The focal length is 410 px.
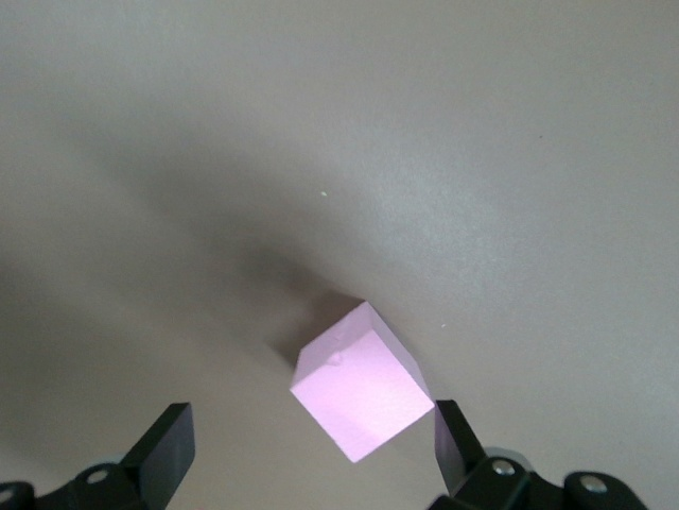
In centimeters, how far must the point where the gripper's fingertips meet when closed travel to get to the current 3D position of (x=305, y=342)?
12.7

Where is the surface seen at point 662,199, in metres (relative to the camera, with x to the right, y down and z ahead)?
(0.215, -0.039, 0.273)

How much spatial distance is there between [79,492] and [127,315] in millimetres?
211

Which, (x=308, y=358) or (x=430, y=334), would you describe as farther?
(x=430, y=334)

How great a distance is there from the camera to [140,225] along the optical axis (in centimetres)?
27.9

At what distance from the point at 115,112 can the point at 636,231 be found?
0.36 m

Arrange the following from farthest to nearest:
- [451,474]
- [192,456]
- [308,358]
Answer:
[308,358] > [192,456] > [451,474]

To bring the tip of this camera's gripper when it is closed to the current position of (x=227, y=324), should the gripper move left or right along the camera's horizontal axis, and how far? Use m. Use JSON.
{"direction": "left", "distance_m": 0.070}

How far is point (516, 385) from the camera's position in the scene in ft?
0.96

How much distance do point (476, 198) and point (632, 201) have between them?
0.346 ft

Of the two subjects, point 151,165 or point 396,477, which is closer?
point 151,165

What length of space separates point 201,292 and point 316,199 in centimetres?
10.3

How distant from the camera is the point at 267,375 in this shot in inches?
11.53

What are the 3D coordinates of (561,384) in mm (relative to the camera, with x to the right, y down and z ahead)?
(157, 91, 292)

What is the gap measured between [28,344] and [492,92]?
36.5 cm

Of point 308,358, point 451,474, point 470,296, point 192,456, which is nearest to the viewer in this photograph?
point 451,474

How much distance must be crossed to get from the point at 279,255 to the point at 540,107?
19.8cm

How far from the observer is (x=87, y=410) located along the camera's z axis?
11.74 inches

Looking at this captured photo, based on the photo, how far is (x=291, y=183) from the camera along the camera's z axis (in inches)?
10.79

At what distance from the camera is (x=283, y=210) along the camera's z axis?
276 mm

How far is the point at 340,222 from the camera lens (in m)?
0.28

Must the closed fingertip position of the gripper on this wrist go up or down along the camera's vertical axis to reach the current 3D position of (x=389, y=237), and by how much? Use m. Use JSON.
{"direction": "up", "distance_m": 0.073}

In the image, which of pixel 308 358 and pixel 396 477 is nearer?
pixel 308 358

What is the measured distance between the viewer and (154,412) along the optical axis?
0.30 metres

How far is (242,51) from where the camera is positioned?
0.26 meters

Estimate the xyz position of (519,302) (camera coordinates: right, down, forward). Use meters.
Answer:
(0.123, 0.032, 0.284)

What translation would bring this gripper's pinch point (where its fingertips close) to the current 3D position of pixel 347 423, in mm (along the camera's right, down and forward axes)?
(14, 36, 72)
